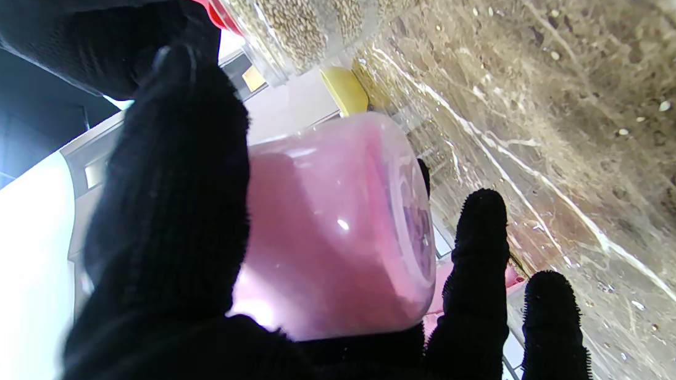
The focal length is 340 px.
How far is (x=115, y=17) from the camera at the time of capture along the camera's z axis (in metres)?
0.197

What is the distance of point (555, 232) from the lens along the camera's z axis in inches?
6.91

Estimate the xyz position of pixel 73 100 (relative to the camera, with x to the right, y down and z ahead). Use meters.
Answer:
(-2.155, -0.723, 2.914)

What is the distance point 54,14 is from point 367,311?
0.212 meters

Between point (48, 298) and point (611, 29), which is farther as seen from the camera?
point (48, 298)

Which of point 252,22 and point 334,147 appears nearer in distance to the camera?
point 334,147

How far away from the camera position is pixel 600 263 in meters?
0.151

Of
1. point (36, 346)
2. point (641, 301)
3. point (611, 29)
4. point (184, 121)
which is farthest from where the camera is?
point (36, 346)

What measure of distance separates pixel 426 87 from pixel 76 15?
20.4 centimetres

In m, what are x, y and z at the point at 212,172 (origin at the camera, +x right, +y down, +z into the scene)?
(-0.023, -0.003, 0.065)

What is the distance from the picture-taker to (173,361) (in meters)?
0.049

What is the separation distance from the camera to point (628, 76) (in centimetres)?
8.8

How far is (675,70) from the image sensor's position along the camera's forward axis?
0.248 ft

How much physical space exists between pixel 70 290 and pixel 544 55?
102.1cm

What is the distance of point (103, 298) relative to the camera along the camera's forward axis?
0.181 ft

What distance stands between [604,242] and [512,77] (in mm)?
82

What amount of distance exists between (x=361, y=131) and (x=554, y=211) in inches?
5.17

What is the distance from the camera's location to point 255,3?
0.463ft

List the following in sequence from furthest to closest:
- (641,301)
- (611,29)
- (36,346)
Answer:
1. (36,346)
2. (641,301)
3. (611,29)

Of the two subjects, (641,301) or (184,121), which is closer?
(184,121)

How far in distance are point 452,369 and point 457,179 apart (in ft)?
0.683

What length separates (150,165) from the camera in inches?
2.39

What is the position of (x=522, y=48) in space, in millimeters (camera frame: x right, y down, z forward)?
(69, -52, 123)
